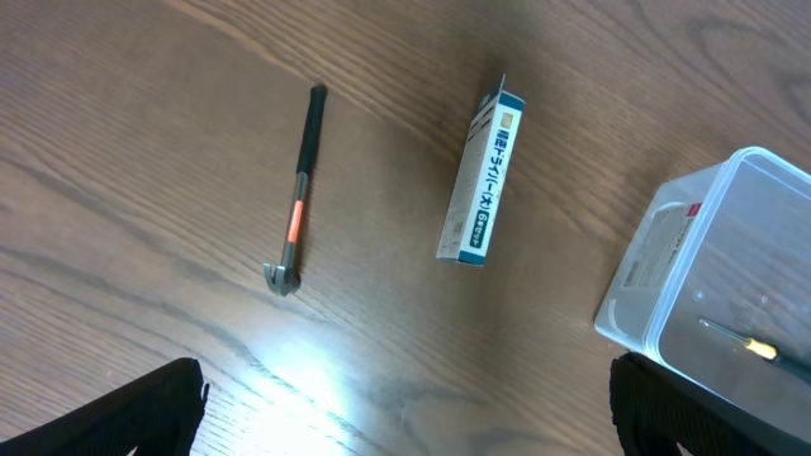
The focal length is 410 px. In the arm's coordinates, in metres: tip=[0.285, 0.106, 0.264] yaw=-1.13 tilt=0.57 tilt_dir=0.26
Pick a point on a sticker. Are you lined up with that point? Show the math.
Sticker: at (668, 229)
Going straight down, the gripper lands at: (371, 296)
Offset right in the image ~ 0.246 m
Offset up in the image ~ 0.061 m
Image right, in the arm's axes = (cos(yaw), sin(yaw)) = (cos(-1.13), sin(-1.13)) = (0.427, -0.904)
Image up, in the arm's axes = (-sin(yaw), cos(yaw)) = (0.904, 0.427)
Move = offset right * image right + offset up * image up = 0.246 * (0.427, -0.904) + 0.061 * (0.904, 0.427) = (0.160, -0.196) m
Goal = tip + move = (0.285, 0.106) + (0.160, -0.196) = (0.445, -0.090) m
Length of the move = sqrt(0.160**2 + (-0.196)**2) = 0.253 m
Lined up (within 0.02 m)? 0.253 >= 0.02, so no
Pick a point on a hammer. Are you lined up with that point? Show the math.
Hammer: at (283, 279)
Going straight down, the gripper lands at: (371, 296)
Offset right in the image ~ -0.069 m
Offset up in the image ~ 0.016 m
Image right, in the arm's axes = (cos(yaw), sin(yaw)) = (cos(-1.13), sin(-1.13)) = (0.427, -0.904)
Image up, in the arm's axes = (-sin(yaw), cos(yaw)) = (0.904, 0.427)
Move = offset right * image right + offset up * image up = -0.069 * (0.427, -0.904) + 0.016 * (0.904, 0.427) = (-0.015, 0.069) m
Goal = tip + move = (0.285, 0.106) + (-0.015, 0.069) = (0.270, 0.175) m
Length of the move = sqrt((-0.015)**2 + 0.069**2) = 0.071 m
Lined up (within 0.02 m)? 0.071 >= 0.02, so no
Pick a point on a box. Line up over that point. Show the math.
Box: at (497, 119)
Going straight down, the gripper lands at: (371, 296)
Offset right in the image ~ 0.089 m
Offset up in the image ~ 0.138 m
Image right, in the arm's axes = (cos(yaw), sin(yaw)) = (cos(-1.13), sin(-1.13)) = (0.427, -0.904)
Image up, in the arm's axes = (-sin(yaw), cos(yaw)) = (0.904, 0.427)
Move = offset right * image right + offset up * image up = 0.089 * (0.427, -0.904) + 0.138 * (0.904, 0.427) = (0.163, -0.022) m
Goal = tip + move = (0.285, 0.106) + (0.163, -0.022) = (0.448, 0.084) m
Length of the move = sqrt(0.163**2 + (-0.022)**2) = 0.164 m
Lined up already (within 0.02 m)? 0.164 >= 0.02, so no
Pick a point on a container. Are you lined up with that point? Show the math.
Container: at (716, 261)
Going straight down, the gripper lands at: (371, 296)
Offset right in the image ~ 0.339 m
Offset up in the image ~ 0.036 m
Image right, in the arm's axes = (cos(yaw), sin(yaw)) = (cos(-1.13), sin(-1.13)) = (0.427, -0.904)
Image up, in the arm's axes = (-sin(yaw), cos(yaw)) = (0.904, 0.427)
Move = offset right * image right + offset up * image up = 0.339 * (0.427, -0.904) + 0.036 * (0.904, 0.427) = (0.177, -0.291) m
Goal = tip + move = (0.285, 0.106) + (0.177, -0.291) = (0.462, -0.185) m
Length of the move = sqrt(0.177**2 + (-0.291)**2) = 0.341 m
Lined up (within 0.02 m)? 0.341 >= 0.02, so no
